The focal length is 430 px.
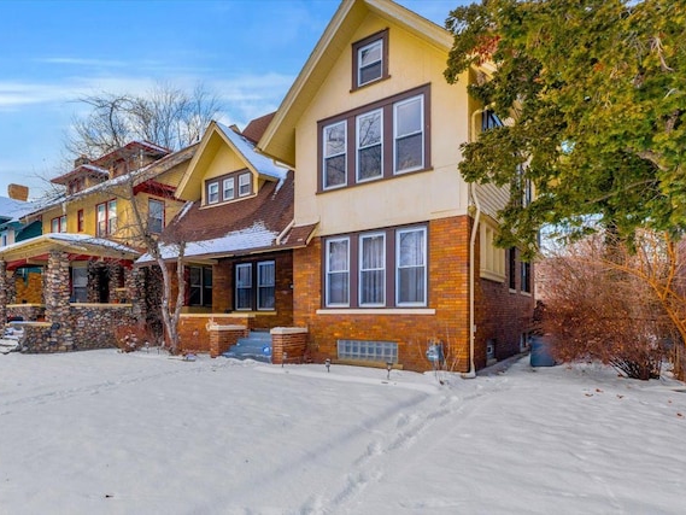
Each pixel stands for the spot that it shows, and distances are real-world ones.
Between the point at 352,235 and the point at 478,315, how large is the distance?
3.56 meters

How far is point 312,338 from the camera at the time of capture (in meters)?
11.2

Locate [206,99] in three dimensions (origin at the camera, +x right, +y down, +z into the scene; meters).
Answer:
(-9.58, -11.11, 30.27)

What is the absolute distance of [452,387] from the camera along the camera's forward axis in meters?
7.94

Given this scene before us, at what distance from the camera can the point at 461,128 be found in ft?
30.0

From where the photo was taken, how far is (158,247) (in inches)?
569

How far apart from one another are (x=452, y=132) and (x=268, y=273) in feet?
25.7

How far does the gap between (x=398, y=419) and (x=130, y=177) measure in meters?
12.2

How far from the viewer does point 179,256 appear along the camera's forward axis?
1342 centimetres

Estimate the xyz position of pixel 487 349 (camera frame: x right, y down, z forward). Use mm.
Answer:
(3586, 2271, 10538)

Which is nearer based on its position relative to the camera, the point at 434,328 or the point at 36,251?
the point at 434,328

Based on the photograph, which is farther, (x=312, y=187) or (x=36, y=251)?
(x=36, y=251)

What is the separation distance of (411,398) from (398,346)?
278cm

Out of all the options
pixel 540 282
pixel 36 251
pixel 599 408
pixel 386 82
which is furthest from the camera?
pixel 36 251

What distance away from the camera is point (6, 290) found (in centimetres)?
1968

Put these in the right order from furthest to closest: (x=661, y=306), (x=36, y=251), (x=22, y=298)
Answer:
(x=22, y=298)
(x=36, y=251)
(x=661, y=306)

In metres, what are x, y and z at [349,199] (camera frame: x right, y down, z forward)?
(0.16, -1.46, 10.81)

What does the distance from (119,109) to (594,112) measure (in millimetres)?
15223

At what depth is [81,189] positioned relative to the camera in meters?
22.2

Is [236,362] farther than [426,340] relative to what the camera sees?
Yes

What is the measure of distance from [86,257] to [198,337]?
7575 millimetres

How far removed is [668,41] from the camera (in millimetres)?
3694

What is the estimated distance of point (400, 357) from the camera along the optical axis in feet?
32.0
